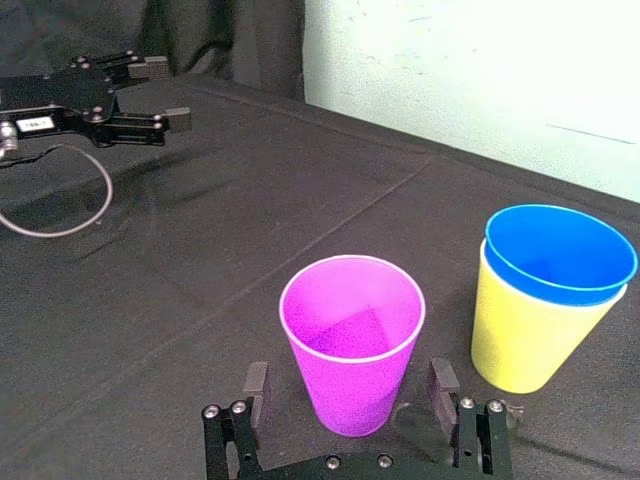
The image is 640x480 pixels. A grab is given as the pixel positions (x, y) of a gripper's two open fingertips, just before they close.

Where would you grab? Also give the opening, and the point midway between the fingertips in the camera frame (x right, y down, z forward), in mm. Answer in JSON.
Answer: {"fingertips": [[264, 339], [440, 341]], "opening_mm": 86, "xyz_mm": [13, 46, 192]}

